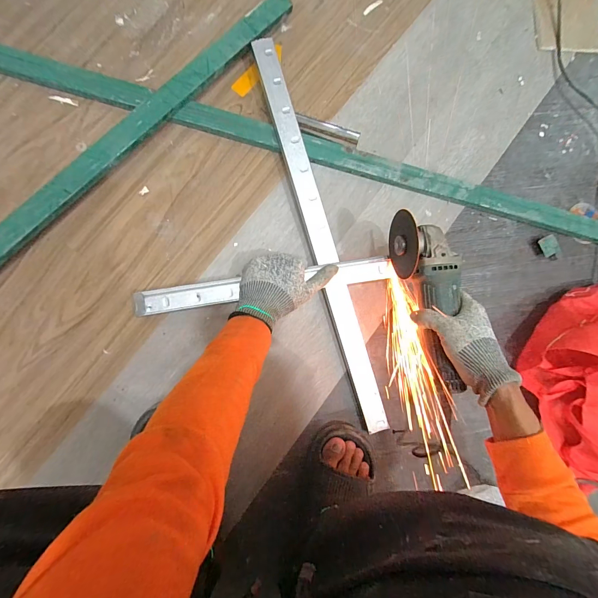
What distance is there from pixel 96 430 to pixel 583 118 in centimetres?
111.7

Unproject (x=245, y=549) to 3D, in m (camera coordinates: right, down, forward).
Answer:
(-0.084, 0.395, 0.500)

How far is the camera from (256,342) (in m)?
0.39

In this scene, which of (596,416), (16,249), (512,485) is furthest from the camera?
(596,416)

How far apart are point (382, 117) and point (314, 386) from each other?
1.718 feet

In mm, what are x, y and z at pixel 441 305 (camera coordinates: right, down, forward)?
(202, 10, 450)

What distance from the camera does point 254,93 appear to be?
0.58 metres

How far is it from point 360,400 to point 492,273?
0.36 m

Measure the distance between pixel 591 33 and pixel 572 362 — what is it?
0.71m

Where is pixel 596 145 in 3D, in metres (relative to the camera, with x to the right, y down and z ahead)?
(0.635, -0.328, 0.674)

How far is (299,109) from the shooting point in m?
0.58

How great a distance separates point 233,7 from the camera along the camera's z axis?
578mm

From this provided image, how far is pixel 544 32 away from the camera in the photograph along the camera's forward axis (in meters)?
0.66

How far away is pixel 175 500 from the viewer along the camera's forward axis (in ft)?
0.66

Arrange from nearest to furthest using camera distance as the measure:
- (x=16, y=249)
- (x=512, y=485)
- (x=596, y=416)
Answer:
(x=512, y=485)
(x=16, y=249)
(x=596, y=416)

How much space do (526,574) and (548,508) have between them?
254 mm

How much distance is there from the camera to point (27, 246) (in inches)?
19.79

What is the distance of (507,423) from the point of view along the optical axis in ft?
1.27

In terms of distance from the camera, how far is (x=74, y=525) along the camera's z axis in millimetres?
185

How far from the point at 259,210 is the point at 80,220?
29.5 centimetres

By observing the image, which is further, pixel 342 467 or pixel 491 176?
pixel 491 176

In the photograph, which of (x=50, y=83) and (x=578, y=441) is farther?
(x=578, y=441)

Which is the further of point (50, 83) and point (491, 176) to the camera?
point (491, 176)
